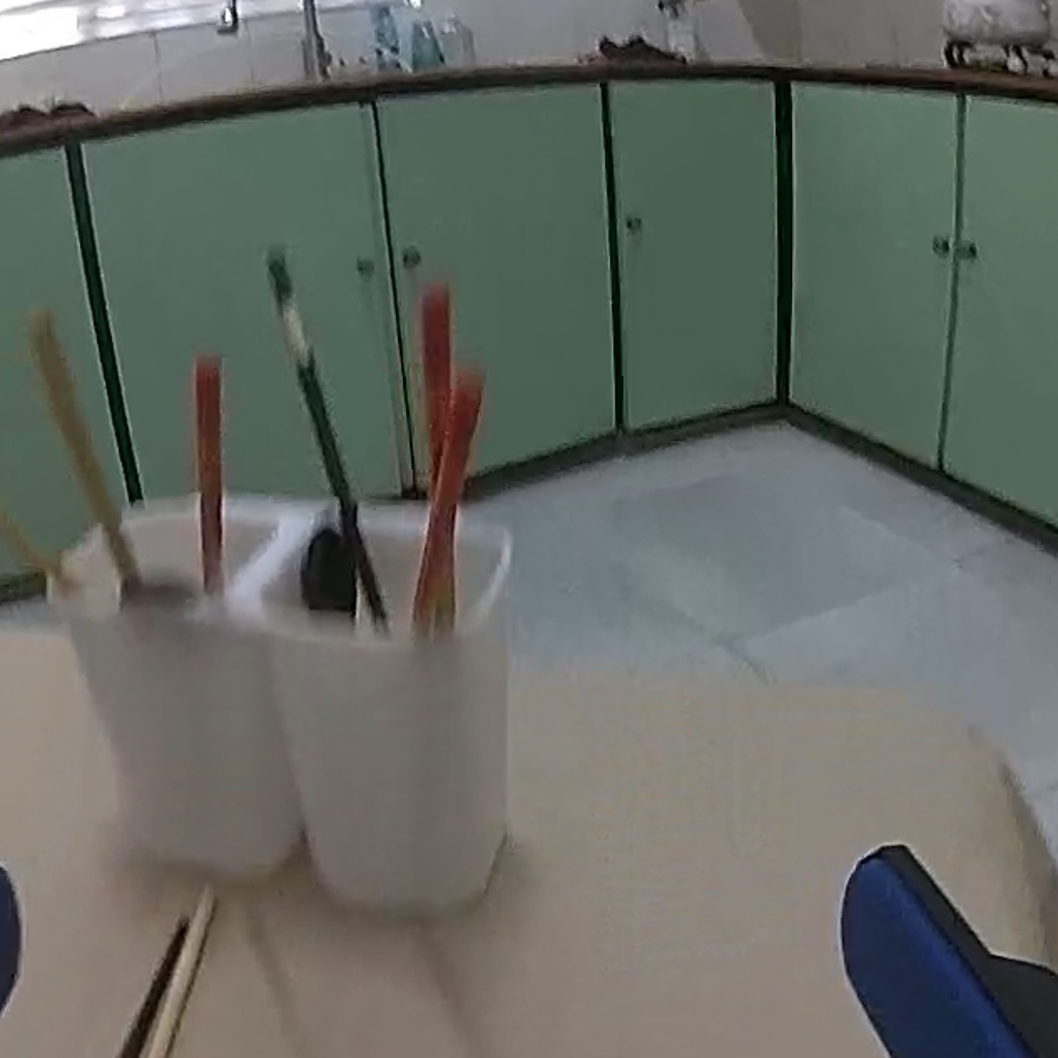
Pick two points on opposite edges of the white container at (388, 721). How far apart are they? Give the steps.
Real span: about 14.1 cm
Edges: (376, 909), (381, 508)
Span in the image = sqrt((381 - 376)^2 + (909 - 508)^2) = 401 px
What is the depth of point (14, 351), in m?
1.519
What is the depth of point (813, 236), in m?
1.918
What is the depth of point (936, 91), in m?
1.484
